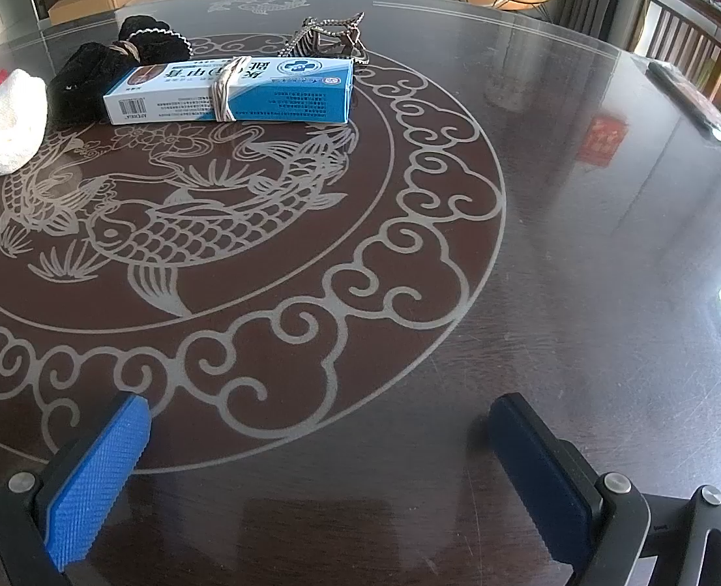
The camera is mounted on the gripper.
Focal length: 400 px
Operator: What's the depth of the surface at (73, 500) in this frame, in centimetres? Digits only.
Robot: 5.8
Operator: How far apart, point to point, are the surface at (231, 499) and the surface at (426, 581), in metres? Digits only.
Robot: 0.061
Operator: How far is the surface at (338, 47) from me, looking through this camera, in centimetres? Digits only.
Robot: 24.3
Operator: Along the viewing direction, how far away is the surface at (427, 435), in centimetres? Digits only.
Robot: 11.6
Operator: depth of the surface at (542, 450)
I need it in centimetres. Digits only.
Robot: 8.4
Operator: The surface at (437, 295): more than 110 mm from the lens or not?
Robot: Yes.
